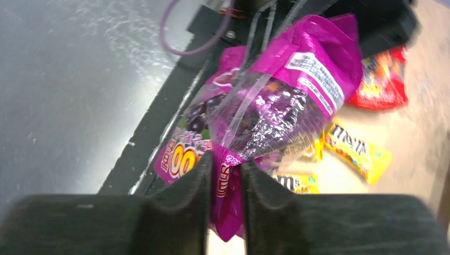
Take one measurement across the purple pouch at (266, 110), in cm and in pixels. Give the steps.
Physical size ≈ 6.0 cm
Edge pixels: (237, 85), (308, 145)
Apparent size = sqrt((308 - 237)^2 + (145 - 85)^2) = 93 px
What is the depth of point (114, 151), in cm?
38.9
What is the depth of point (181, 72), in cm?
42.7
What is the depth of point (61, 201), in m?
0.034
